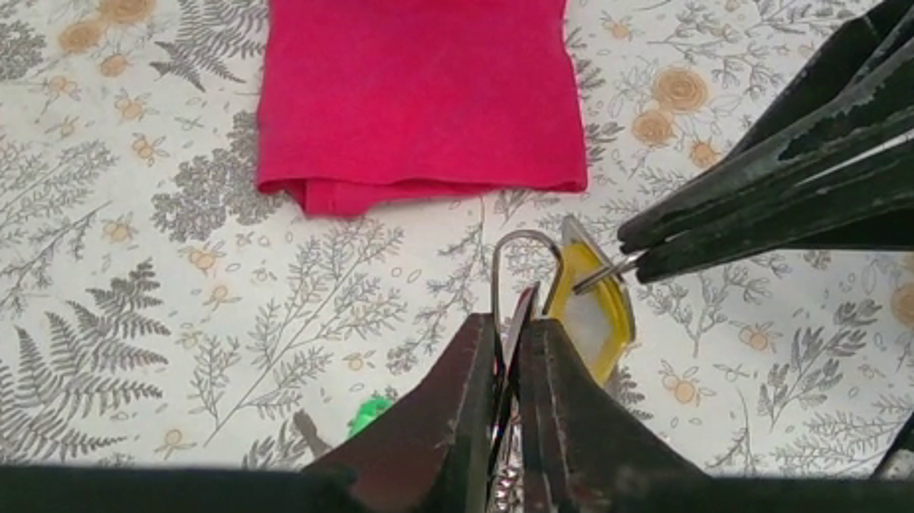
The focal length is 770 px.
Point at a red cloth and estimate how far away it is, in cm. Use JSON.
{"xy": [420, 76], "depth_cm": 51.6}
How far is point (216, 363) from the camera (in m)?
0.445
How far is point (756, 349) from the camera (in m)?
0.463
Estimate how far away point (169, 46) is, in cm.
54.7
